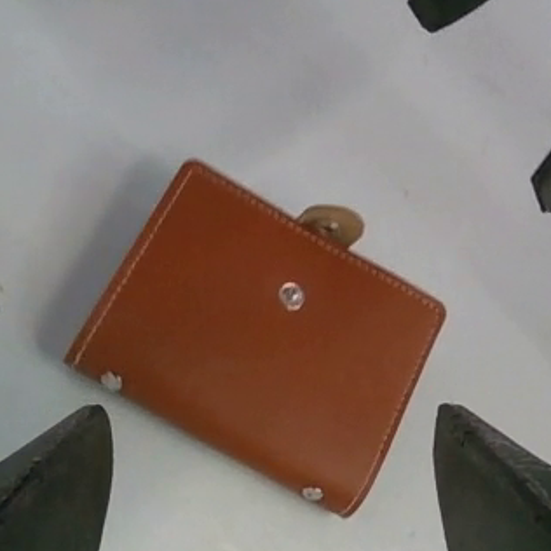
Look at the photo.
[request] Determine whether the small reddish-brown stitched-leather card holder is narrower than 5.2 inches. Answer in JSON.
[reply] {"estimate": true}
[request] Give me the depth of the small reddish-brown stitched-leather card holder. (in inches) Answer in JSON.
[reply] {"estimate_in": 9.5}
